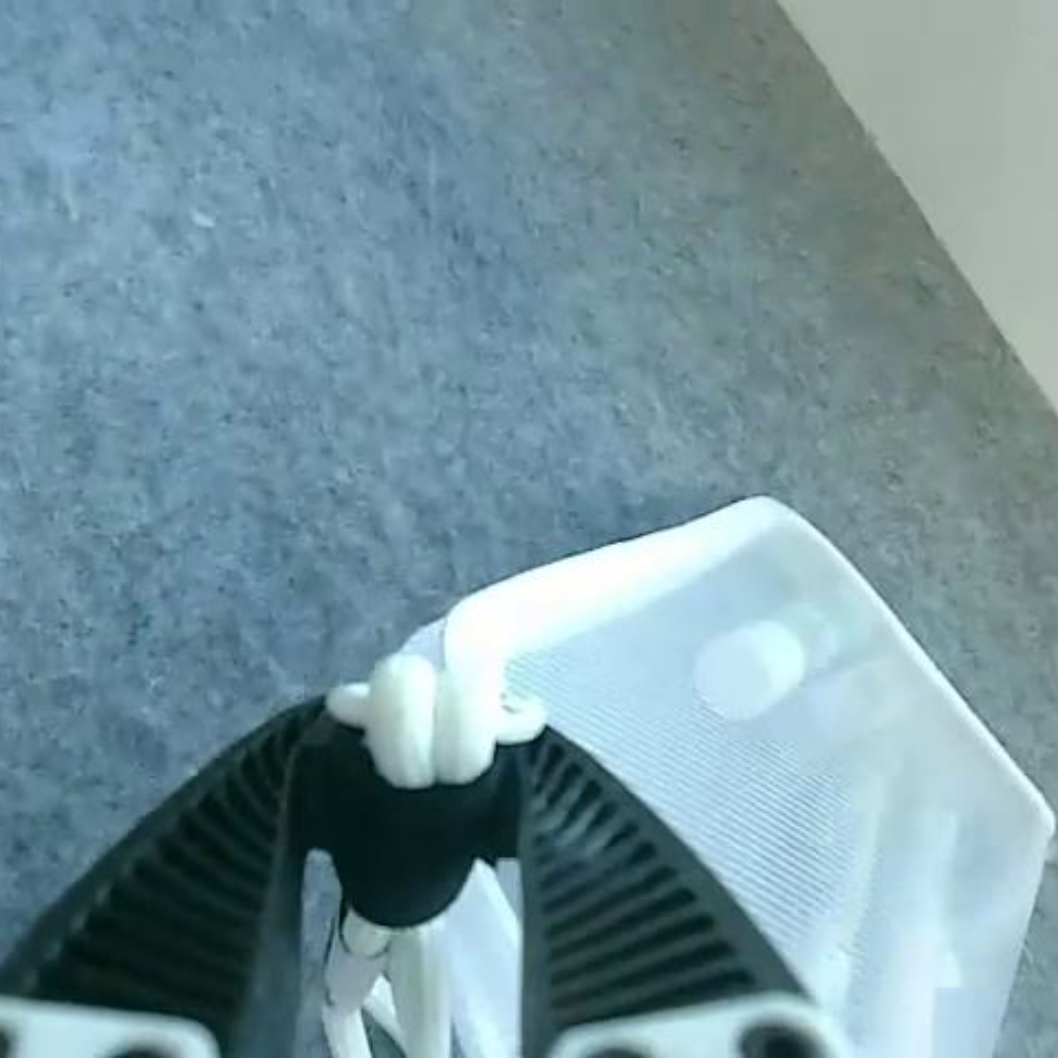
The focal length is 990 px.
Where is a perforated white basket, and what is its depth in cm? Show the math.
Position in the image: (717, 651)
Endpoints: (576, 556), (1017, 955)
Size in pixels = √((1017 - 576)² + (955 - 556)²) = 595 px
Real size ≈ 17.0 cm
Depth = focal length · real size / size in pixels = 990 · 17.0 / 595 = 28.3 cm
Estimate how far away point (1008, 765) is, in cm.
31.5
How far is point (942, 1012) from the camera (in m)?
0.257
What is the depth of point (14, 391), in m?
0.223
